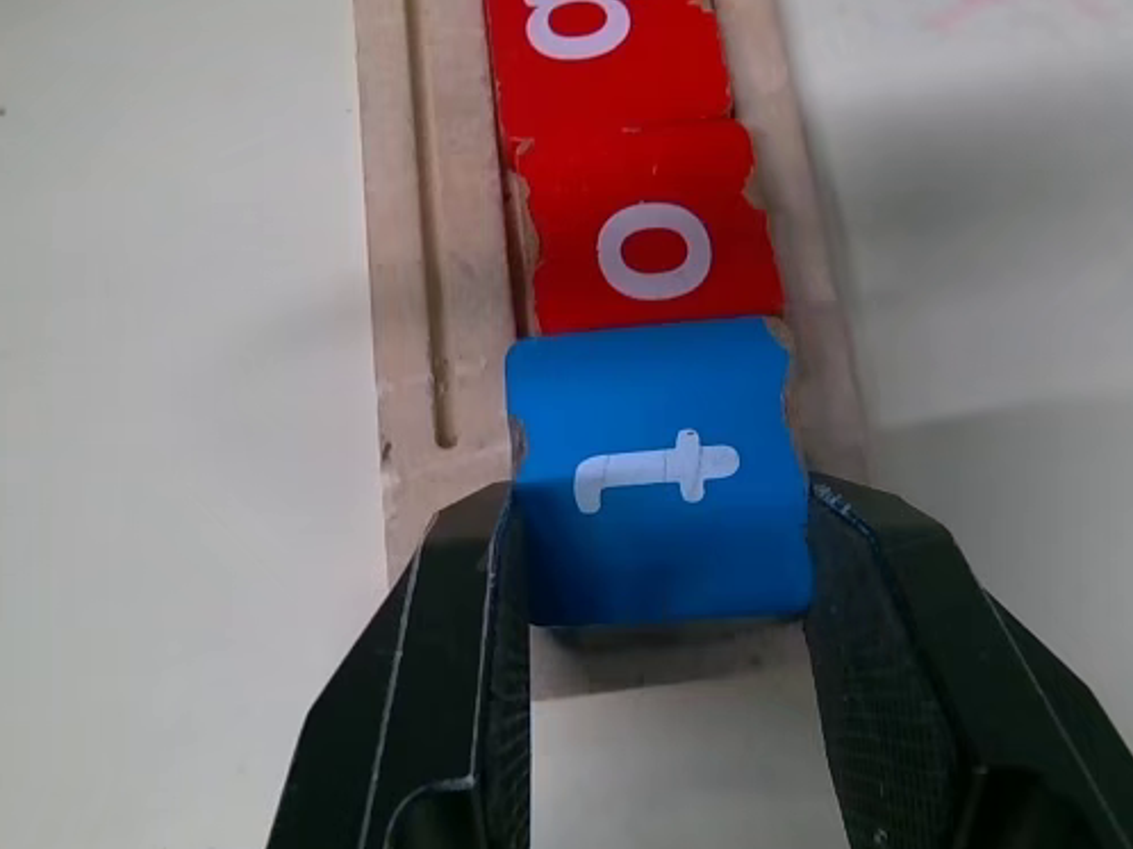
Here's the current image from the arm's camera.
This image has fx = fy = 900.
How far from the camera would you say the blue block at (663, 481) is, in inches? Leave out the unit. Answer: 4
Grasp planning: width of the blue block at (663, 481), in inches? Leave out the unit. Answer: 1
